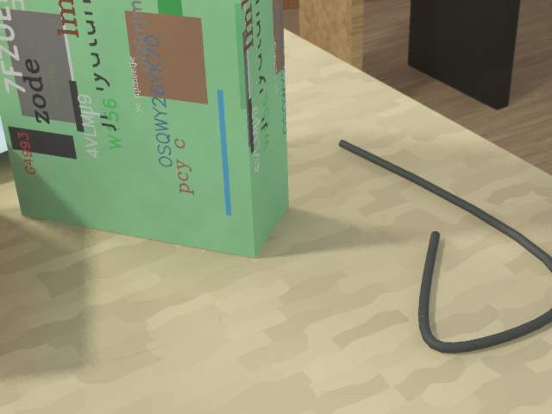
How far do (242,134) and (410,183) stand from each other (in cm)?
15.5

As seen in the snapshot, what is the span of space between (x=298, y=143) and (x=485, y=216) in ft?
0.515

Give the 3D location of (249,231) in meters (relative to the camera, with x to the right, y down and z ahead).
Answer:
(-0.015, 0.014, 0.517)

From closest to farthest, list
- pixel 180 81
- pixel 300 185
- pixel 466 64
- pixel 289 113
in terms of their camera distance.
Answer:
pixel 180 81, pixel 300 185, pixel 289 113, pixel 466 64

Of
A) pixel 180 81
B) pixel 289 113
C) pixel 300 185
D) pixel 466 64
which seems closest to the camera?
pixel 180 81

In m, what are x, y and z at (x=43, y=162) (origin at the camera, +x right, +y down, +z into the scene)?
(-0.141, -0.027, 0.545)

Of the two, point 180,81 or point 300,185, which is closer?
point 180,81

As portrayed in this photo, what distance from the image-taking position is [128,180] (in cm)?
52.9

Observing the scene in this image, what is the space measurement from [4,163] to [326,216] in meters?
0.238

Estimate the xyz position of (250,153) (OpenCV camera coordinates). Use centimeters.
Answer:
(-1.4, -2.9, 49.1)

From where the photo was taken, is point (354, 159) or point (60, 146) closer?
point (60, 146)

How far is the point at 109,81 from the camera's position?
1.629ft

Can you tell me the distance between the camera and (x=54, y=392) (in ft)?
1.433

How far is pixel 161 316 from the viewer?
48.4cm

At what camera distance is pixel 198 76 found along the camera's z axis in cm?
47.5

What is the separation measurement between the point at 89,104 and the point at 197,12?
9.5cm

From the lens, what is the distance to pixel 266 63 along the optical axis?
494 mm

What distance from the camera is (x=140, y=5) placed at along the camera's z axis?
0.465 m

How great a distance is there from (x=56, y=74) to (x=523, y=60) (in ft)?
8.446

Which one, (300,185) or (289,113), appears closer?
(300,185)

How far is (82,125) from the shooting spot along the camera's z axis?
0.519m

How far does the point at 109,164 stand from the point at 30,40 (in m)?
0.083

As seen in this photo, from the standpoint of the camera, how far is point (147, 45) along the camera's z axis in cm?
47.6
